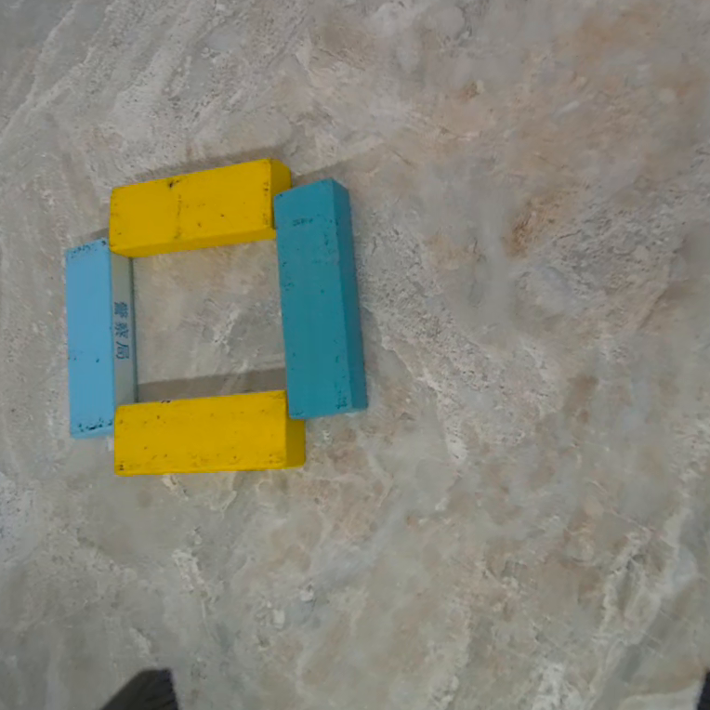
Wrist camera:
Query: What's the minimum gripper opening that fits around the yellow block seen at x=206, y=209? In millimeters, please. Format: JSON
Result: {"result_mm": 32}
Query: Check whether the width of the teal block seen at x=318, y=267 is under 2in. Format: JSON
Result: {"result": true}
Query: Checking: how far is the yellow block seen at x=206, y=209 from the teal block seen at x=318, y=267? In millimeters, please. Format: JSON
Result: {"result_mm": 64}
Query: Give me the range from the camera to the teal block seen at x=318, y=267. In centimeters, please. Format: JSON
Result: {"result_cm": 25.6}
